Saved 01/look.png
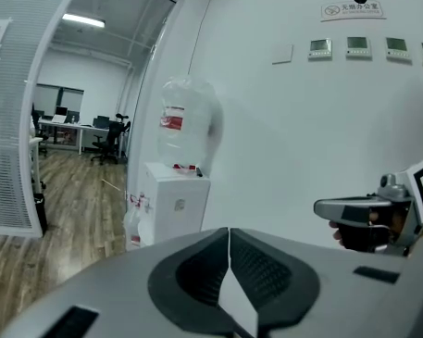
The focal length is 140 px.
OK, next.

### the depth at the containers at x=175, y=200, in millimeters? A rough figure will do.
Its depth is about 644 millimeters.

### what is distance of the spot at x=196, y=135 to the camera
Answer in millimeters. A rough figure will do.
650 millimeters.

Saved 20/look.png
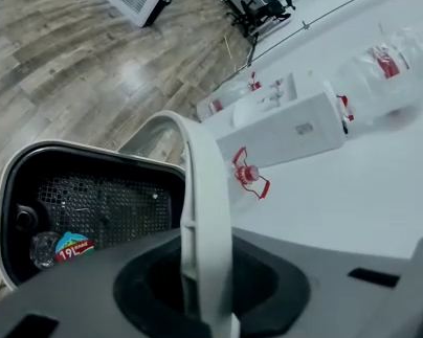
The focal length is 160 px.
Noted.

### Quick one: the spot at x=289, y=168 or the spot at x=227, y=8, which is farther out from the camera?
The spot at x=227, y=8, it's more distant.

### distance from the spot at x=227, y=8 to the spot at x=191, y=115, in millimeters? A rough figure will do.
It comes to 3629 millimeters.

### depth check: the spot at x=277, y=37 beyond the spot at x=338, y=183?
Yes.

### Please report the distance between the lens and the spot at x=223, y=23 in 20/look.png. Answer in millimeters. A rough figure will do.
Estimated at 2108 millimeters.

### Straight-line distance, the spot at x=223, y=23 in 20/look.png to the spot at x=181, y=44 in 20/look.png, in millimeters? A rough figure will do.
Close to 1699 millimeters.

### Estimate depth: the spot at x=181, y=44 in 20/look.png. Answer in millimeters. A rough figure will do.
1231 millimeters, roughly.

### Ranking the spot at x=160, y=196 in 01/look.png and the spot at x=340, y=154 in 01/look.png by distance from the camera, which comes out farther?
I think the spot at x=160, y=196 in 01/look.png.

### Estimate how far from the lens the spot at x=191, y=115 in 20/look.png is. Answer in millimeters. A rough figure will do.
Somewhere near 1133 millimeters.

